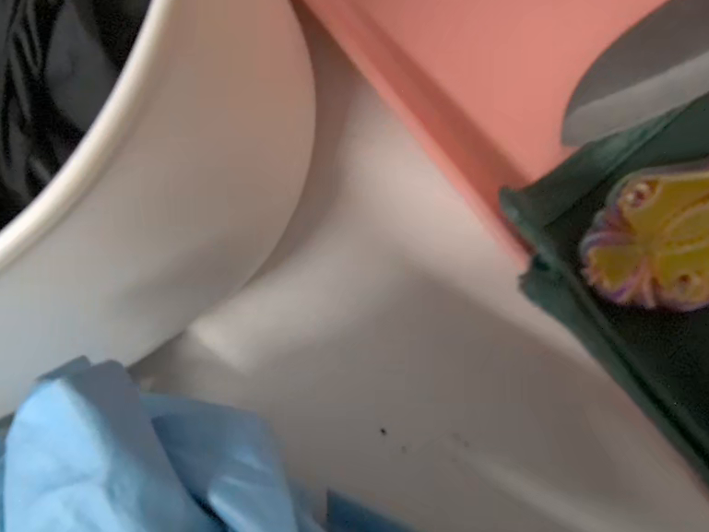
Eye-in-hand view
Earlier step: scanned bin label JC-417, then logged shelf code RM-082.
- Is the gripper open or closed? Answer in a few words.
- Can't tell from this photo
- Tell me the distance from the viewpoint to the spot at (636, 242). Answer in inches.
- 5 inches.
- Depth check: which is nearer the camera, the spot at (652, 55) or the spot near (186, 178)?
- The spot near (186, 178).
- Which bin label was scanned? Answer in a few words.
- JC-417
- What is the true 3D distance from the spot at (488, 149) to the spot at (611, 488) in inches?
- 3 inches.
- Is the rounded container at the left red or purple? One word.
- White
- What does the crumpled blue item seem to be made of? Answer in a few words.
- Thin fabric or paper-like material
- Checking: how far is the spot near (186, 178) from the spot at (360, 466) in inches?
- 3 inches.
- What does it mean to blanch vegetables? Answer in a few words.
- Boil briefly, then chill quickly
